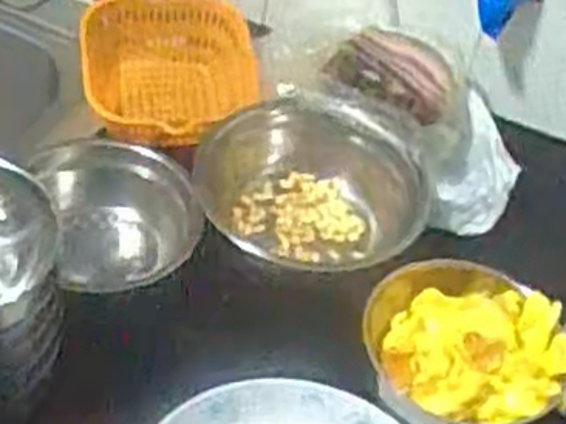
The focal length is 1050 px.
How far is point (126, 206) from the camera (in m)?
0.755
